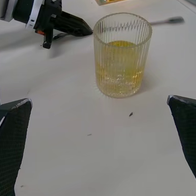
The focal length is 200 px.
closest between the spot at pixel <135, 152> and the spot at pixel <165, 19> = The spot at pixel <135, 152>.
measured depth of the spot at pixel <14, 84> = 29.9cm.
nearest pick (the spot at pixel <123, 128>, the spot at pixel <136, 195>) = The spot at pixel <136, 195>.
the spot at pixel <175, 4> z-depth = 42.0cm.
